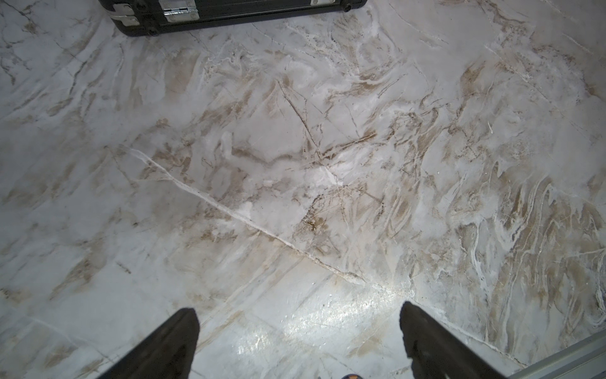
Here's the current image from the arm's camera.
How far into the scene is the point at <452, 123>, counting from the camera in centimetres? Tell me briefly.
29.5 cm from the camera.
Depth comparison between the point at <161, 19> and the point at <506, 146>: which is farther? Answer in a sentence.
That would be the point at <506, 146>.
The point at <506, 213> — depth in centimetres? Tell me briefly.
Depth: 29.7 cm.
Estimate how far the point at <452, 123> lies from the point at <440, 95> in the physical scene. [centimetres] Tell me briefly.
~4.0 cm
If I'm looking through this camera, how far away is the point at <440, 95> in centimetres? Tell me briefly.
29.5 cm.
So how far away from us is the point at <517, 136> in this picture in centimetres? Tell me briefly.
31.1 cm, roughly.
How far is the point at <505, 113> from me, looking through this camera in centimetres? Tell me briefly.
31.1 cm from the camera.
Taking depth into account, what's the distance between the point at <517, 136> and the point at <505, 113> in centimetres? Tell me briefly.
About 3.7 cm.
